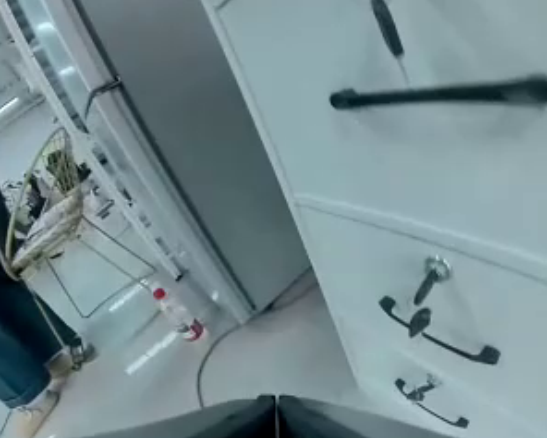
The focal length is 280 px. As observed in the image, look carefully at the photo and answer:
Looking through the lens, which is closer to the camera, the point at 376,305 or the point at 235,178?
the point at 376,305

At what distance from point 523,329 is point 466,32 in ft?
0.575

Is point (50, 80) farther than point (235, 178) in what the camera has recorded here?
Yes

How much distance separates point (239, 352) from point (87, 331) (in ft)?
2.867

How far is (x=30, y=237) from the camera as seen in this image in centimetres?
74.9

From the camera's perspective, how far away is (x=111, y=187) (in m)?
0.939

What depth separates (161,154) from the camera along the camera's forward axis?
0.532 metres

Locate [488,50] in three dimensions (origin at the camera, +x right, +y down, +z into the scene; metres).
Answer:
(0.086, -0.071, 0.091)

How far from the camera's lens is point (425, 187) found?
154mm

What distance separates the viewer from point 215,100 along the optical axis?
58.1 centimetres

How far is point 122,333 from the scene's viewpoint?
3.205 ft

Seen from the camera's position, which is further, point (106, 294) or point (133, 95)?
point (106, 294)

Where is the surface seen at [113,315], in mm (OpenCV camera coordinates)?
(-733, 421, 1118)

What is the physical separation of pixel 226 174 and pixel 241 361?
0.485 meters

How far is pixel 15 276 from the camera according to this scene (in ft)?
2.391

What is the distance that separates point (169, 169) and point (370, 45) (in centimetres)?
48.8

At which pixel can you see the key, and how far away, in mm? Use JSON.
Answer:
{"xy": [387, 24], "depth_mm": 117}

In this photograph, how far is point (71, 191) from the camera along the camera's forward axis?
889 millimetres

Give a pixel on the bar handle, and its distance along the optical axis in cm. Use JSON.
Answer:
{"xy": [442, 95], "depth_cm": 11.0}
